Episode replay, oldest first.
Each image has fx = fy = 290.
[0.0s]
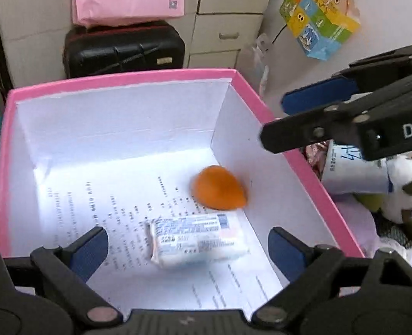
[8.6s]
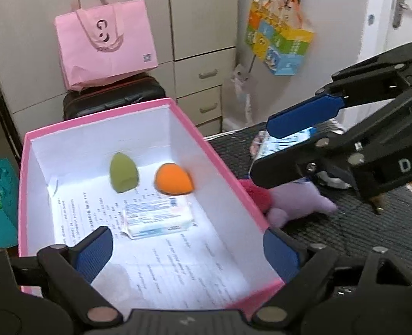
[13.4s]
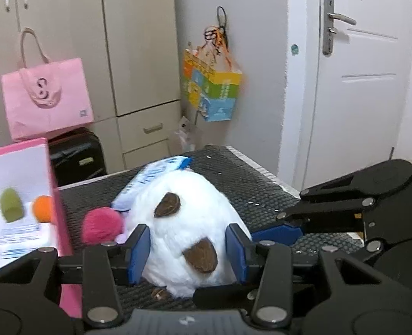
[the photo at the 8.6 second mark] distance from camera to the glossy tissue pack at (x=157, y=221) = 0.335 meters.
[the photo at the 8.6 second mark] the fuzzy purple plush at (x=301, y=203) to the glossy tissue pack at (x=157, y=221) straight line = 0.180 meters.
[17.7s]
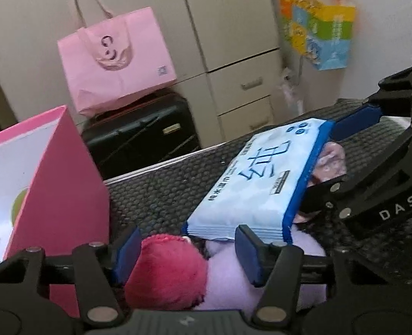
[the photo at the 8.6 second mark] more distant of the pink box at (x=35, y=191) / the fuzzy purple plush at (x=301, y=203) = The fuzzy purple plush.
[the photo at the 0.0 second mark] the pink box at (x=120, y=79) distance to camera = 0.229 meters.
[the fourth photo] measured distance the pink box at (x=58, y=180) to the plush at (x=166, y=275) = 0.098 meters.
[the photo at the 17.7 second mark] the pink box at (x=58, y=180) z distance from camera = 0.179 meters.
